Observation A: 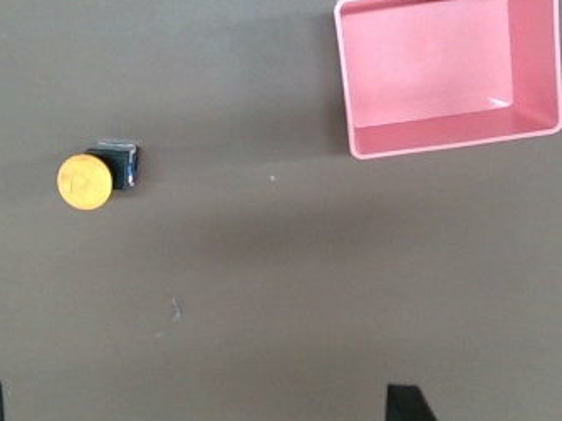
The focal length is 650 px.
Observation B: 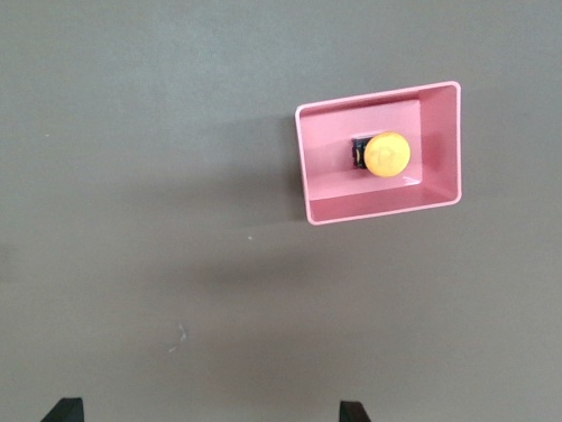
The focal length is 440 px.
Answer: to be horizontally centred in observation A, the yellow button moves right.
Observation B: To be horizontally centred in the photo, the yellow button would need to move left.
